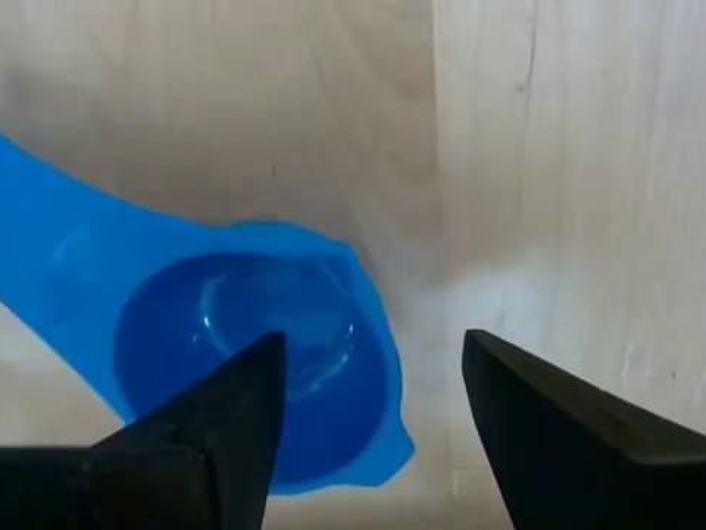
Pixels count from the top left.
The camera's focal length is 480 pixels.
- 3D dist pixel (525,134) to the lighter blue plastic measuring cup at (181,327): 98 mm
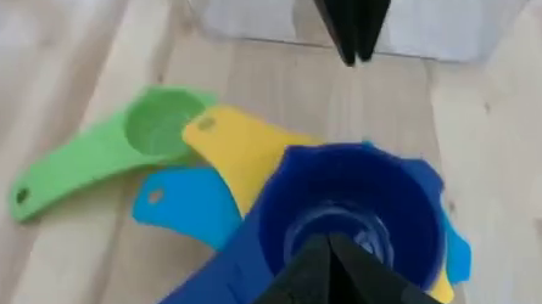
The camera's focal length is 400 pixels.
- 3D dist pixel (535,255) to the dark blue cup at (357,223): 115 mm
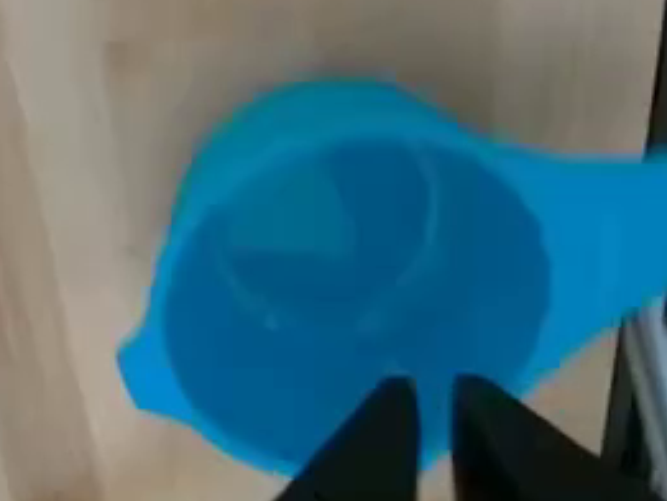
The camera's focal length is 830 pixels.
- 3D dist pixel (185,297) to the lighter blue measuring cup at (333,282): 54 mm
